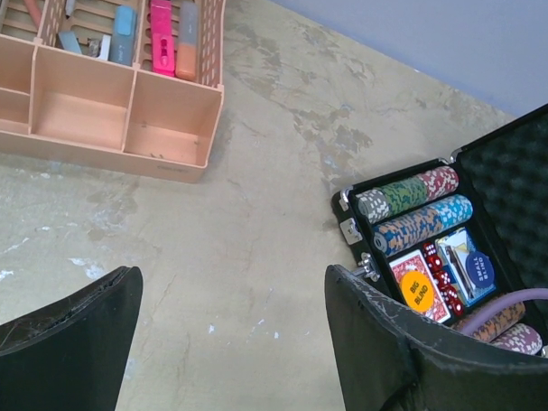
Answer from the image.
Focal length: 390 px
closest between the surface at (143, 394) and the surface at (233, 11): surface at (143, 394)
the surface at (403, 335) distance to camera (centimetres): 8
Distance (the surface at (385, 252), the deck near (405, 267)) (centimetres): 4
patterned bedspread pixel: Patterned bedspread not found.
